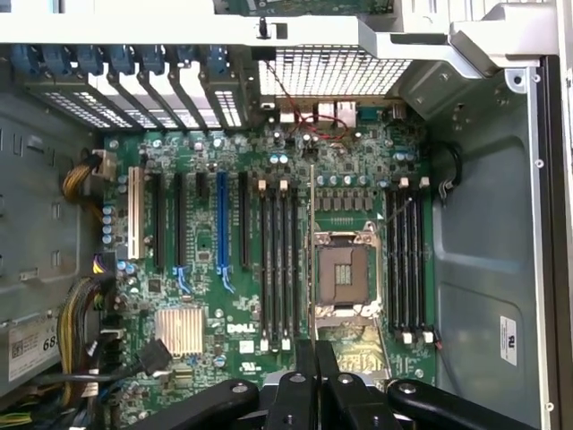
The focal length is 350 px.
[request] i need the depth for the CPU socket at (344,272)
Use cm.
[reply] 34.5 cm
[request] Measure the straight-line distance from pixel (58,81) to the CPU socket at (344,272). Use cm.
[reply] 27.8 cm
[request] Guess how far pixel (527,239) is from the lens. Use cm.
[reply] 21.7 cm
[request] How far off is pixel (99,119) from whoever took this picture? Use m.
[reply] 0.308 m
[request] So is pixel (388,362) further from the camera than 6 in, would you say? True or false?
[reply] true
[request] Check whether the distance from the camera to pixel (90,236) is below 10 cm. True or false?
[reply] false
